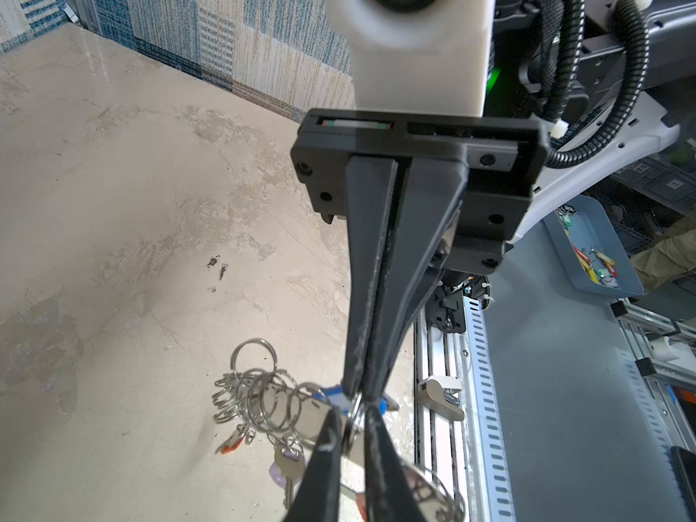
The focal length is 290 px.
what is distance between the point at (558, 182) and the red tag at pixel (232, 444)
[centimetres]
Close to 46.2 cm.

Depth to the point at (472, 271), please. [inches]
Looks like 5.9 in.

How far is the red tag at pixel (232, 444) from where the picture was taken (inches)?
12.2 in.

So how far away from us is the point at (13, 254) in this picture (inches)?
12.8 in, roughly.

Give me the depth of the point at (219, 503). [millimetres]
Approximately 286 mm.

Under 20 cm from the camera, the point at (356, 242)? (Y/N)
Y.

